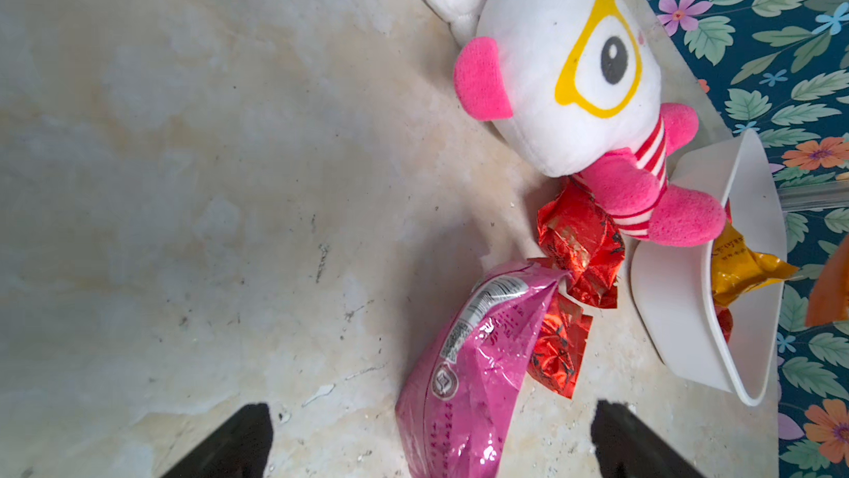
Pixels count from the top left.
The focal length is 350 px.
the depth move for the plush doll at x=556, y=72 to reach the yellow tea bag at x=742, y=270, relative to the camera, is farther
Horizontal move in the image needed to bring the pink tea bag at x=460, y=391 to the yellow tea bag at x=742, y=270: right.
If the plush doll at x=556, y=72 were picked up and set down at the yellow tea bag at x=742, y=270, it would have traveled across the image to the right.
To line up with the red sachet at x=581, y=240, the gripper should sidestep right.
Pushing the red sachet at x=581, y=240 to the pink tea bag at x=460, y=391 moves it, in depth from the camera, closer
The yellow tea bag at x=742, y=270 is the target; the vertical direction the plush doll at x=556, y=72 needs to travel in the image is down.
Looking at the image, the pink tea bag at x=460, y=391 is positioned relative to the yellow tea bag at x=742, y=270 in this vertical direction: down.
